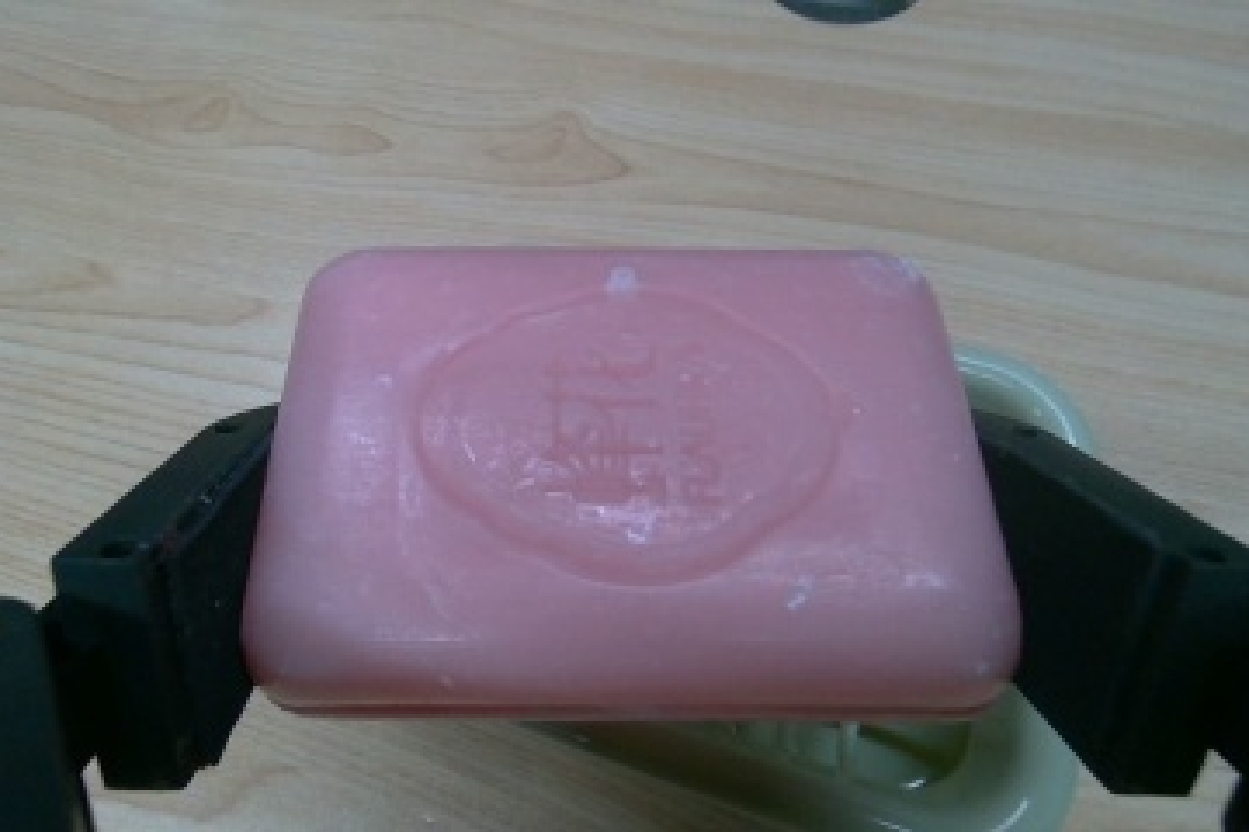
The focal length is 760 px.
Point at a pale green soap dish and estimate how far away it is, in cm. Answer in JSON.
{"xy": [1014, 764], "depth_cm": 11.0}
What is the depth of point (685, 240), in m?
0.188
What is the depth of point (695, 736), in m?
0.139
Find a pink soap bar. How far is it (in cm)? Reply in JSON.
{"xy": [633, 476], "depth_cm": 7.3}
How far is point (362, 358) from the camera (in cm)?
8.1
